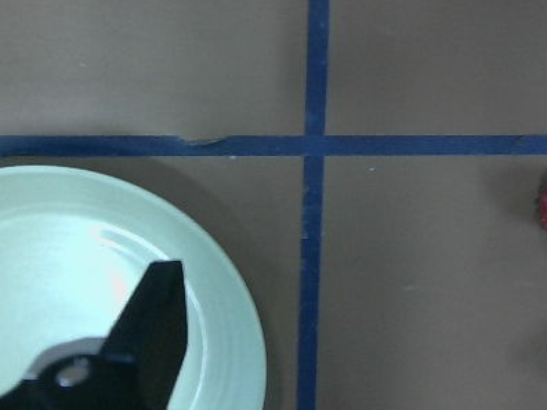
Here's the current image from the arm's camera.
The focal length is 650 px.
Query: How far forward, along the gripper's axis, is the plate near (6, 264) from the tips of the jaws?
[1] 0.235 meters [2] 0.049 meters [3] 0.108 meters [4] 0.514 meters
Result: [3]
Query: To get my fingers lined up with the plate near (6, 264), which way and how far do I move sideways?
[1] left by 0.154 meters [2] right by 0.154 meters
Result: [1]
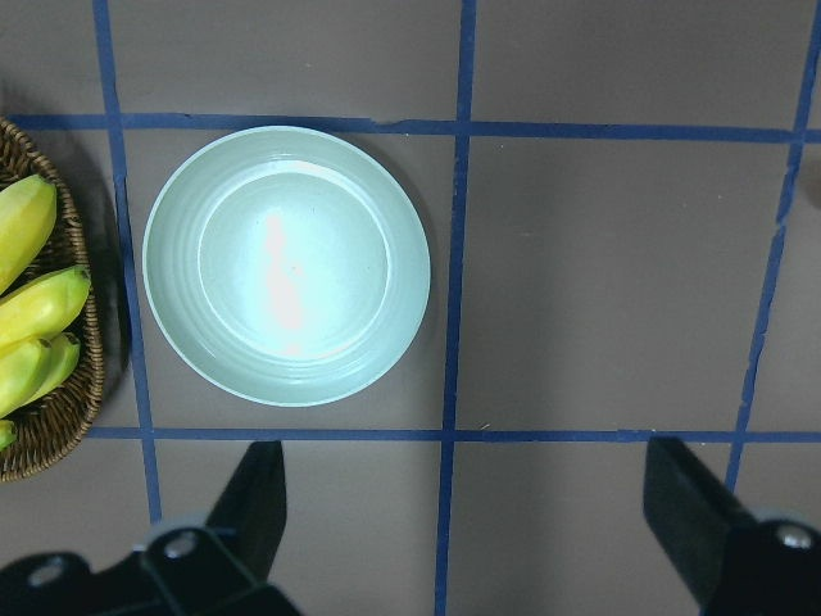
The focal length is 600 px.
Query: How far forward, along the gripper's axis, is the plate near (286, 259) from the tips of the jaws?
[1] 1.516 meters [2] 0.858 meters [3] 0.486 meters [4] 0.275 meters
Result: [4]
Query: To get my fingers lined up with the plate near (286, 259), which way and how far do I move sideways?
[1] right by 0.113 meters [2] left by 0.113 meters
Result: [2]
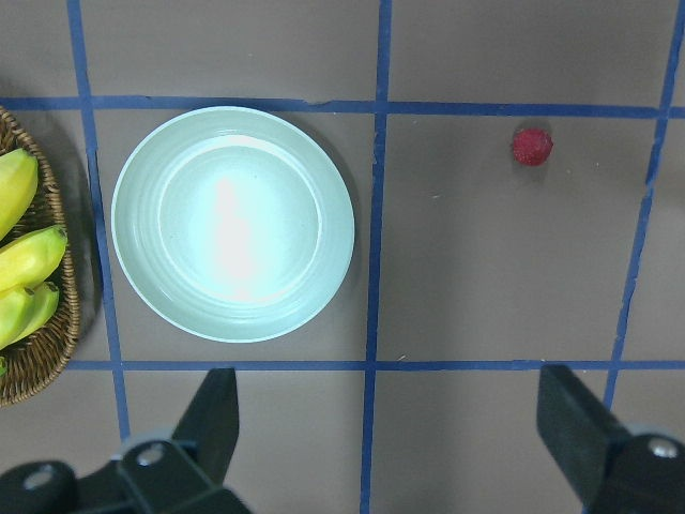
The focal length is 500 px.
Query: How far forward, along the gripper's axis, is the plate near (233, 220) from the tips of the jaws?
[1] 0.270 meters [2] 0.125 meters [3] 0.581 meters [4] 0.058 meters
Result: [1]
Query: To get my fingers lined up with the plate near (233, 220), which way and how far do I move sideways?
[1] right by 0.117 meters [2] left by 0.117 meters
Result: [2]
